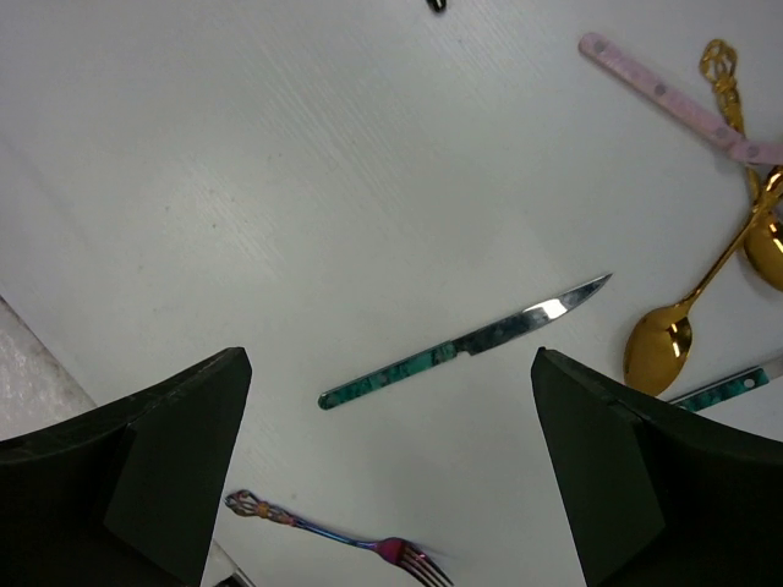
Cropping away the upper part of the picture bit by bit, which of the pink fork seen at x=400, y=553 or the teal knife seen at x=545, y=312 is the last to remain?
the pink fork
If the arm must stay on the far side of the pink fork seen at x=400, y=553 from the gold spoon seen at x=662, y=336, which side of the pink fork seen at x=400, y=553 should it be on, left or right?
left
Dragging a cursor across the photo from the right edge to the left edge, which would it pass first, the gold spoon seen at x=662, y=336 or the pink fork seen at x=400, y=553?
the gold spoon
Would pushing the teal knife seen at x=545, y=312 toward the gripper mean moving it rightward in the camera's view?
no
